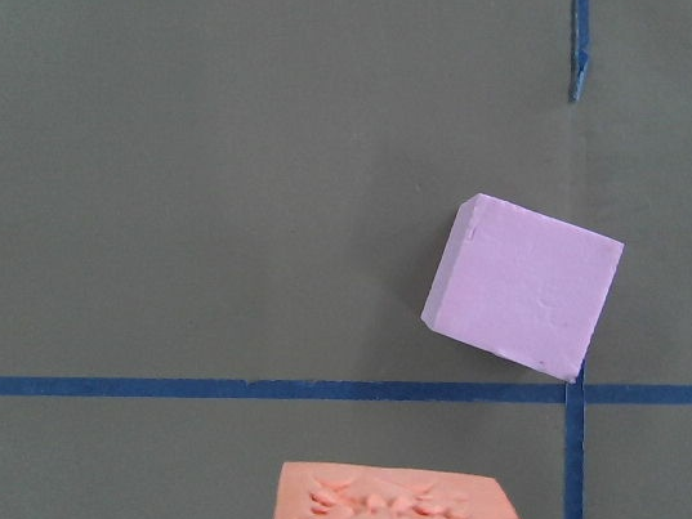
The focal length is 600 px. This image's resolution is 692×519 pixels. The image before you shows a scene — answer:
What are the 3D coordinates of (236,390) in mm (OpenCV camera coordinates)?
(-57, 68, 309)

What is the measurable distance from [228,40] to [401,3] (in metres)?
0.090

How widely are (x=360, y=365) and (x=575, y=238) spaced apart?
12.4 cm

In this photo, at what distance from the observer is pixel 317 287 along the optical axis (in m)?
0.308

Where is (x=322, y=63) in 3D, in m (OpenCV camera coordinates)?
(-0.012, -0.100, 0.308)

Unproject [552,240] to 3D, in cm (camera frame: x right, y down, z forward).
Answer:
(8.4, -0.8, 24.3)

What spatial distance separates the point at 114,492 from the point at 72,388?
59mm

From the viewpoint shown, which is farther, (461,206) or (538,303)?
(461,206)

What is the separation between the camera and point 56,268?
0.314m

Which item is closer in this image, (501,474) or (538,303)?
(538,303)

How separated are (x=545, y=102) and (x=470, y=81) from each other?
0.039 m

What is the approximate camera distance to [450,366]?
0.304m

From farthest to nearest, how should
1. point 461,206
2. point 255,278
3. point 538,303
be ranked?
point 255,278 > point 461,206 > point 538,303

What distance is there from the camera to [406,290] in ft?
1.003

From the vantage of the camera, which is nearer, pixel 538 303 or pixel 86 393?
pixel 538 303

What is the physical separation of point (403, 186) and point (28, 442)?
9.39 inches

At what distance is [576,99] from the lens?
302mm

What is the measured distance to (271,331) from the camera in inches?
12.15

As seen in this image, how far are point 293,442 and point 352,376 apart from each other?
46 millimetres

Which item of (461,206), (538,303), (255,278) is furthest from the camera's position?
(255,278)

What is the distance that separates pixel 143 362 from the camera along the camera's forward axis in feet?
1.021

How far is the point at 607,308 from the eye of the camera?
11.84 inches

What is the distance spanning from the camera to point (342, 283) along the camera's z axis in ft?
1.008
